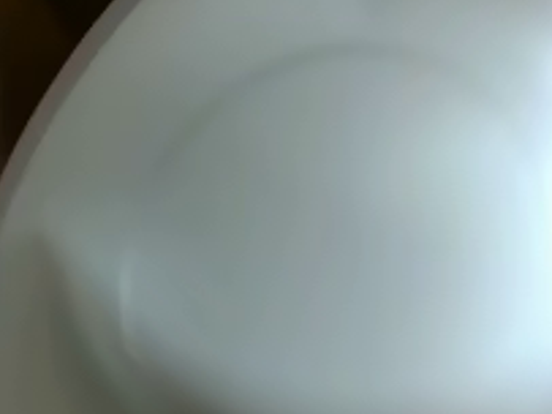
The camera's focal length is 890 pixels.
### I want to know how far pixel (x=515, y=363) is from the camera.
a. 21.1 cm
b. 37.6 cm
a. 21.1 cm

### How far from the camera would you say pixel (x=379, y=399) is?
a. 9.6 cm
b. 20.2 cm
b. 20.2 cm

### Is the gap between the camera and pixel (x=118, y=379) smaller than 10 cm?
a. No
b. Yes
a. No

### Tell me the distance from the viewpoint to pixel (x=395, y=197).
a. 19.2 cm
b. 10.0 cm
a. 19.2 cm

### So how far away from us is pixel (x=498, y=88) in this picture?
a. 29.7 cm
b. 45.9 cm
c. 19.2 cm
c. 19.2 cm

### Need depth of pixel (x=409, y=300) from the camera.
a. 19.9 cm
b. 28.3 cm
a. 19.9 cm

